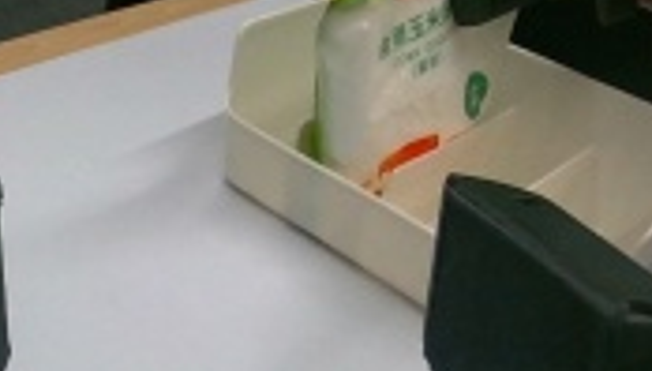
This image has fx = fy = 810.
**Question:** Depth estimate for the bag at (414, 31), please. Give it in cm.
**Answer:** About 41.0 cm

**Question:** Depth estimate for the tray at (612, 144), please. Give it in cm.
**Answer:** About 47.4 cm

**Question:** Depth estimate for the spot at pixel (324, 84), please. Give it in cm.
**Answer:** About 40.2 cm

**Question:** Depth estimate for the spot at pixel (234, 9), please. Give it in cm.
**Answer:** About 72.8 cm

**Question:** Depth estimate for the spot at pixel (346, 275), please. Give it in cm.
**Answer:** About 43.7 cm

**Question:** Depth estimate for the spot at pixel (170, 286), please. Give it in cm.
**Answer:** About 39.7 cm

